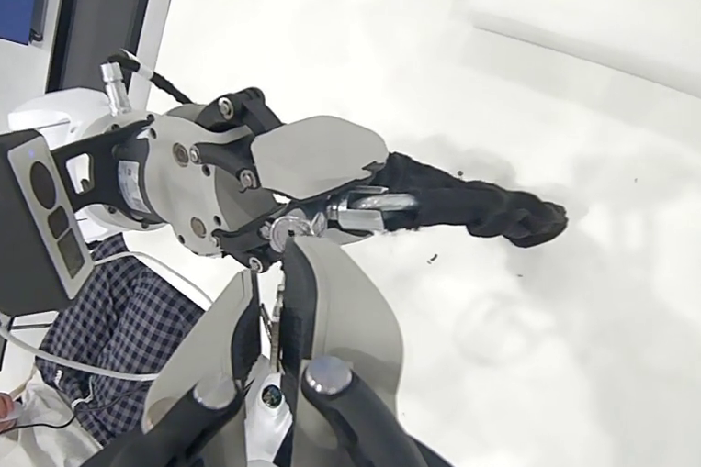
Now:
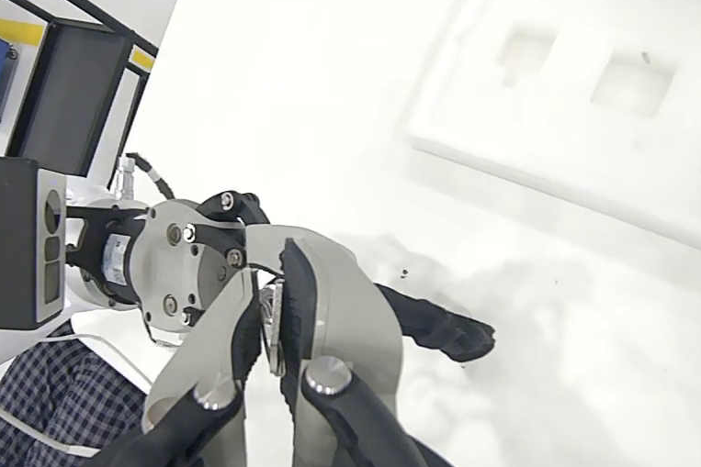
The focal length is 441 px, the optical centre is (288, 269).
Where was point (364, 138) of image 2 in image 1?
[416, 20]
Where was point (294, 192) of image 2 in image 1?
[339, 89]
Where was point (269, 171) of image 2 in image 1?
[311, 66]
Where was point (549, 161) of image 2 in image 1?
[638, 34]
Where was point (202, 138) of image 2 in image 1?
[238, 34]
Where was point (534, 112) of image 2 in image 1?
out of view
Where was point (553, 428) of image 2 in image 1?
[617, 339]
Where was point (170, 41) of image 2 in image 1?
out of view
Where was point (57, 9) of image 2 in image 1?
out of view
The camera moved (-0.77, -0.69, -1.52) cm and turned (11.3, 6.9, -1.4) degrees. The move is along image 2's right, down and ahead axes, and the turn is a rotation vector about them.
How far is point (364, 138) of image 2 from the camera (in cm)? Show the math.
In image 1: (416, 20)
Lens distortion: too large to triangulate
Depth by eye ≈ 47.9 cm
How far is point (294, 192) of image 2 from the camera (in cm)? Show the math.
In image 1: (339, 89)
Lens distortion: small
Without the rotation = (339, 89) rotated by (-11.3, -6.9, 1.4) degrees = (287, 186)
Parallax in x = 287 - 294 = -7 px, too small to triangulate
Depth by eye ≈ 51.7 cm
